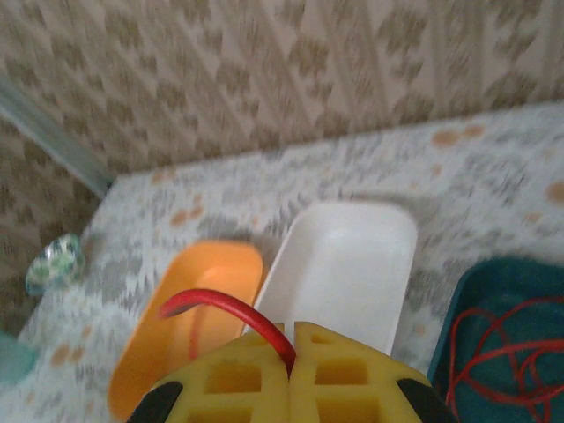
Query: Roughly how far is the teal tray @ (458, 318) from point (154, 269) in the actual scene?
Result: roughly 0.492 m
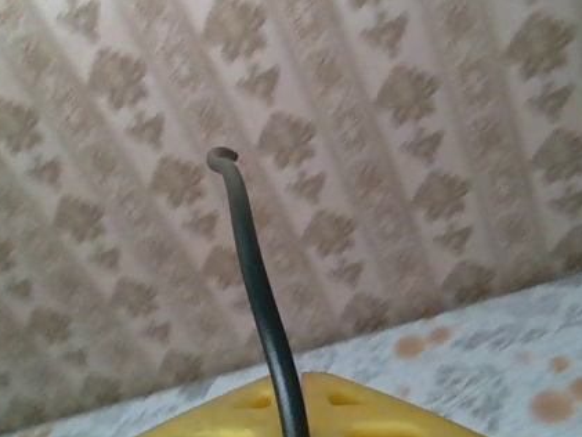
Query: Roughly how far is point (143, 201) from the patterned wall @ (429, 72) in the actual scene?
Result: roughly 0.363 m
